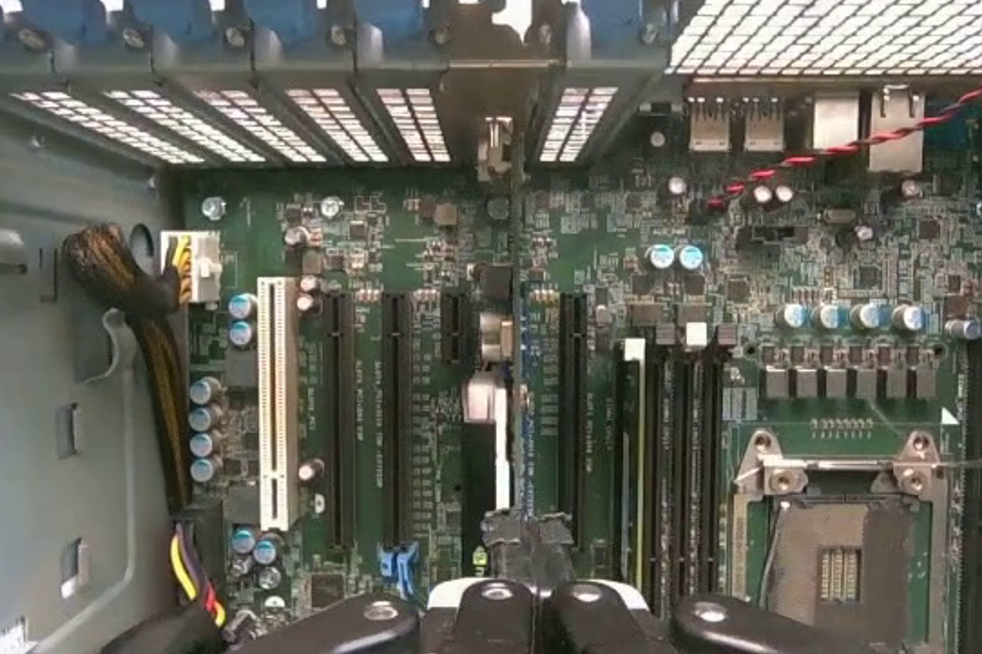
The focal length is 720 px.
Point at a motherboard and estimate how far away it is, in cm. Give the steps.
Location: (625, 355)
Edges: (190, 395), (965, 391)
Size in pixels = √((965 − 190)² + (395 − 391)²) = 775 px
Real size ≈ 27.2 cm
Depth = focal length × real size / size in pixels = 720 × 27.2 / 775 = 25.3 cm
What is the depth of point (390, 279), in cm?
25.2
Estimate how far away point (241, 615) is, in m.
0.26
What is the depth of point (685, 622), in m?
0.10
